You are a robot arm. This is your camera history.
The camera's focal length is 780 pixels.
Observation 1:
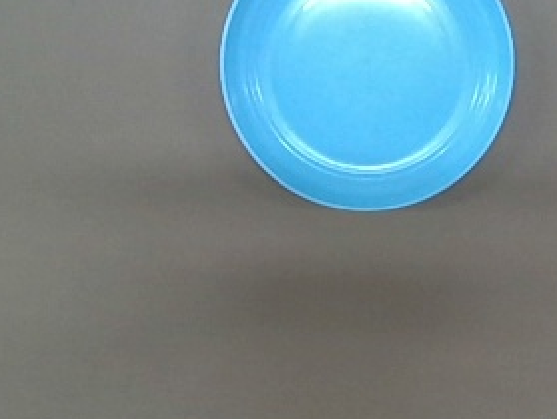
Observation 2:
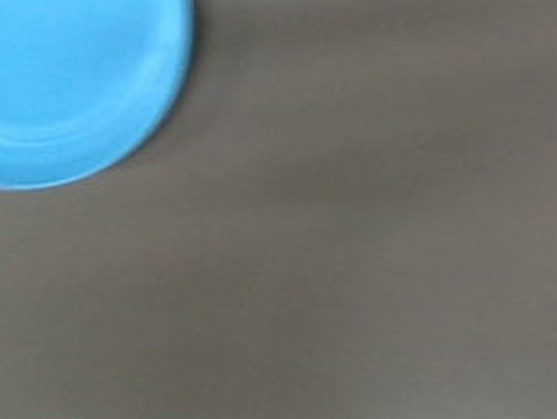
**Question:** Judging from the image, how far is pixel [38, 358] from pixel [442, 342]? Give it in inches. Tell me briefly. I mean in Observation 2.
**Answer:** Just about 10.0 inches.

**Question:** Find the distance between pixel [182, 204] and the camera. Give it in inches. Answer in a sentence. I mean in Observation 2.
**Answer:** It's 18.2 inches away.

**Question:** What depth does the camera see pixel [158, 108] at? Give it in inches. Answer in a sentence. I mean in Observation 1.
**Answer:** The camera is 21.7 inches from pixel [158, 108].

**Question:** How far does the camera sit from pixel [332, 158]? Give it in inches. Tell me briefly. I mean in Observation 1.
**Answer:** Estimated at 21.2 inches.

